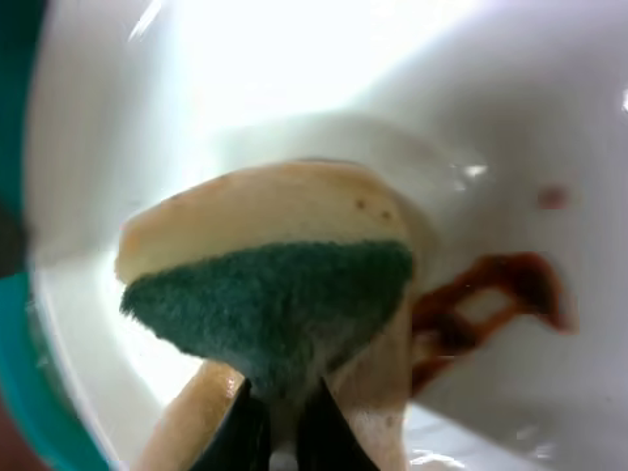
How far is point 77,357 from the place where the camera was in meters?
0.150

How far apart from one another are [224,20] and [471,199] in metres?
0.076

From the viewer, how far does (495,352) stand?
99mm

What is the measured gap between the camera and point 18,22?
13.6 cm

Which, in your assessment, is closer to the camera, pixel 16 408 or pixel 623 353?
pixel 623 353

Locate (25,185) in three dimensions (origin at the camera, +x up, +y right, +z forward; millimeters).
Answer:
(18, -104, 144)

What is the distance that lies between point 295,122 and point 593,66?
0.205ft

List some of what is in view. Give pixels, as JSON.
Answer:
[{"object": "sponge", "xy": [267, 295]}]

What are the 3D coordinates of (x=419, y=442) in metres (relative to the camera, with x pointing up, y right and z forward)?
(-0.051, 0.026, 0.106)

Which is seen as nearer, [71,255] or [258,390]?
[258,390]

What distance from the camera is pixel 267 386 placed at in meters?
0.079

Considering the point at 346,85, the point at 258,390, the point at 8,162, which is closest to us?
the point at 258,390

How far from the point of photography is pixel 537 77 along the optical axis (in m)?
0.088

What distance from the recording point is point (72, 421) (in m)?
0.155

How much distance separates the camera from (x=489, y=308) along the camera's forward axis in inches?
3.89

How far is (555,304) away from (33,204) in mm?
162

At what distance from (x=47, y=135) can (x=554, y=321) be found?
0.516ft

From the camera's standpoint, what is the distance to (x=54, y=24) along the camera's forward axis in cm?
12.8
